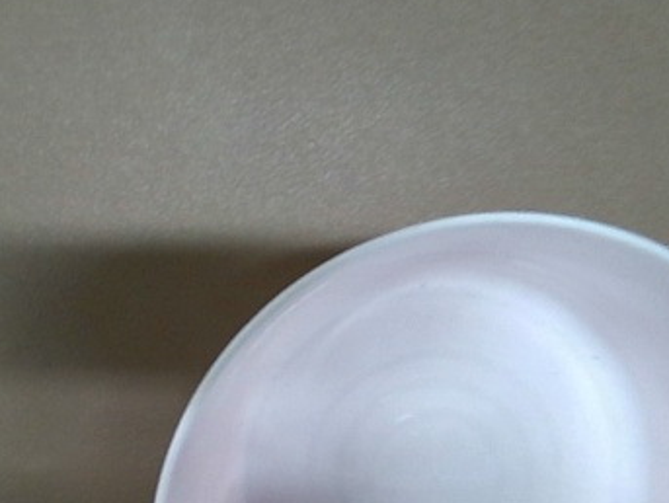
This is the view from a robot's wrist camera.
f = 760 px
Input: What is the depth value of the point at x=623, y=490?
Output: Approximately 177 mm
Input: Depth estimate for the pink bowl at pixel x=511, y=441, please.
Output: Approximately 178 mm
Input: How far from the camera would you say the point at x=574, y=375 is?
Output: Approximately 176 mm
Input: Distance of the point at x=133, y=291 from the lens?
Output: Approximately 167 mm
